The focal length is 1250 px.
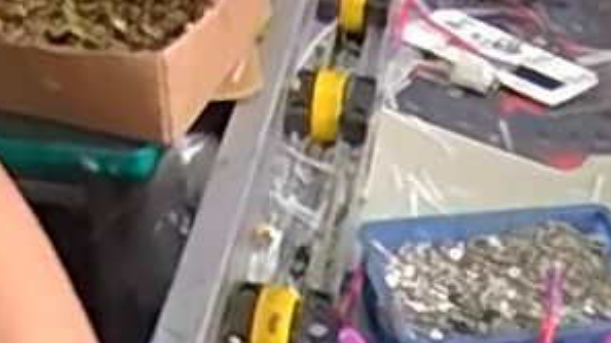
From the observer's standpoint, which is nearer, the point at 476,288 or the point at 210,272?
the point at 210,272

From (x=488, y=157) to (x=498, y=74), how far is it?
0.099 m

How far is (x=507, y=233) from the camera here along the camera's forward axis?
0.681m

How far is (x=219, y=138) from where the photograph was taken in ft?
2.300

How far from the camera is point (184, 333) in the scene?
55.7 centimetres

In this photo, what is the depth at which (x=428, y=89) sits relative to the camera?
89.1 cm

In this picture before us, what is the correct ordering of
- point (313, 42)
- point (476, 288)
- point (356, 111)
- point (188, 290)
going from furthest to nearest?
point (313, 42), point (356, 111), point (476, 288), point (188, 290)

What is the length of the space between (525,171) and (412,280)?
0.647 feet

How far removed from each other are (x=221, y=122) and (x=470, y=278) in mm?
168

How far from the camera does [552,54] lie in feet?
3.076

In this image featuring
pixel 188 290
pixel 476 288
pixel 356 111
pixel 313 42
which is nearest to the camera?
pixel 188 290

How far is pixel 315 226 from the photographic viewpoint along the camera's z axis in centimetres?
69.7

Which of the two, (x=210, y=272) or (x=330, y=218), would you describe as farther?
(x=330, y=218)

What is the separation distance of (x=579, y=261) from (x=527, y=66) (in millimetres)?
280

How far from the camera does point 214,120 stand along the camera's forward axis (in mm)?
714

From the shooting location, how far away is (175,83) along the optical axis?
66.7 centimetres

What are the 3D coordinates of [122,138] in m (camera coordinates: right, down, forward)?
(-0.098, -0.018, 0.677)

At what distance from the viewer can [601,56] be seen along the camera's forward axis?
93.4 cm

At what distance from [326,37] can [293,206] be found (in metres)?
0.208

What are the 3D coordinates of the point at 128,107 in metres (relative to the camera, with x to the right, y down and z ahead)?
(-0.093, -0.033, 0.664)

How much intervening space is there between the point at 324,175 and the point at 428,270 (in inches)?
4.29

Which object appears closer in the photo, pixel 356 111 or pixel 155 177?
pixel 155 177

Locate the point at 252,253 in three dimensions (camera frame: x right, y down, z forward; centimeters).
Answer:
(-2.9, 4.4, 67.5)
